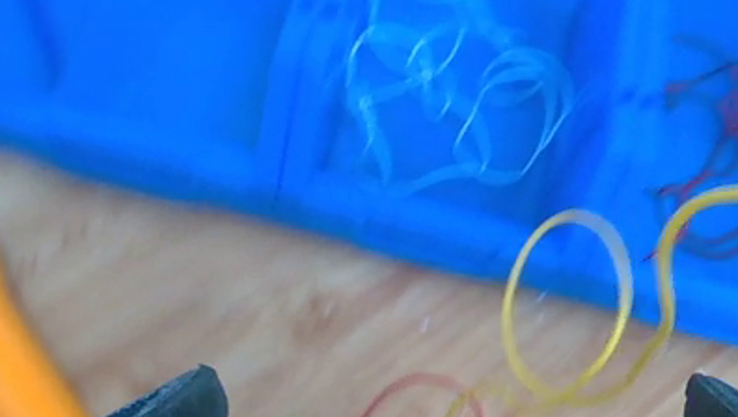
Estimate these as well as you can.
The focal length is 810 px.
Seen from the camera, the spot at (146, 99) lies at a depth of 47.5 centimetres.
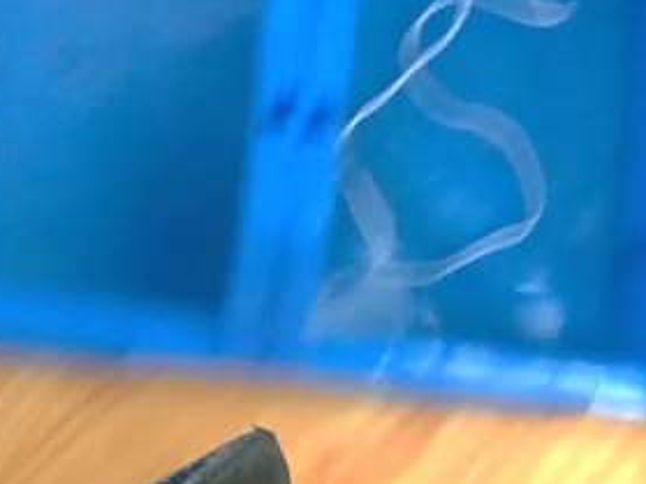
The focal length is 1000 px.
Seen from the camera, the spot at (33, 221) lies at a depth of 38.5 centimetres.
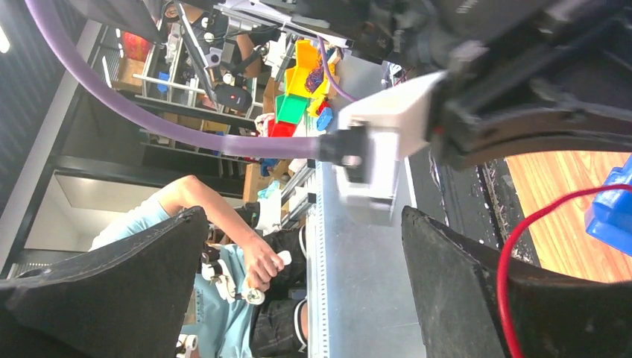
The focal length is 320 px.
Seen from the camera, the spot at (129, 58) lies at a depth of 417.2 centimetres.
